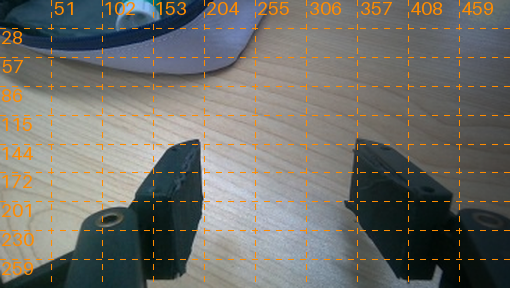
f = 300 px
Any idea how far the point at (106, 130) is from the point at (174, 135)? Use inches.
1.6 inches.

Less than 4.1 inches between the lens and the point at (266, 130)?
No.

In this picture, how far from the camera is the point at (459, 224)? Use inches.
2.5 inches.

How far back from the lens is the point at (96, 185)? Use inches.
5.6 inches.

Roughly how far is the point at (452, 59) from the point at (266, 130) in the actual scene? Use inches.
4.2 inches.

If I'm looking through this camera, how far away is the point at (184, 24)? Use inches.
5.9 inches.

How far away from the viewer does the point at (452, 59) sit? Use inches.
6.3 inches.

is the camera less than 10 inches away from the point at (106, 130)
Yes.

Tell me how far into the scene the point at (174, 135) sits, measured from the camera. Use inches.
6.1 inches.

